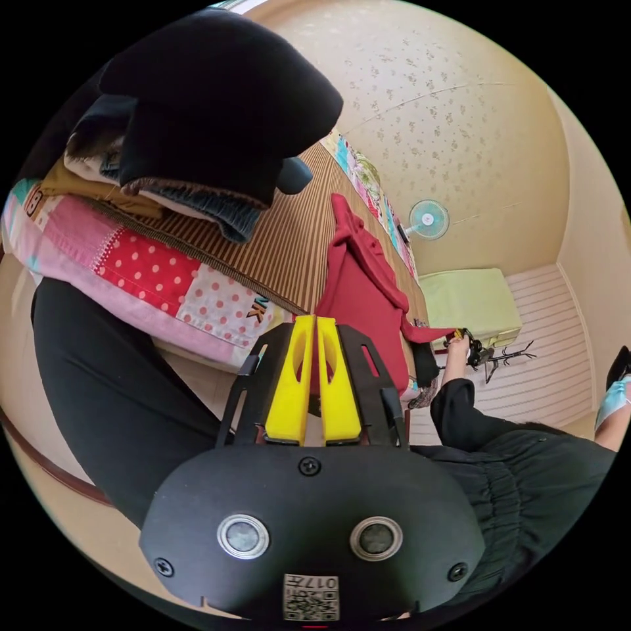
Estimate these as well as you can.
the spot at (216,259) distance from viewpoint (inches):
9.5
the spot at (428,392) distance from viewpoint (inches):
43.6
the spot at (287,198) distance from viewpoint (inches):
15.7
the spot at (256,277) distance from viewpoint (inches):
11.4
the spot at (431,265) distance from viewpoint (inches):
93.0
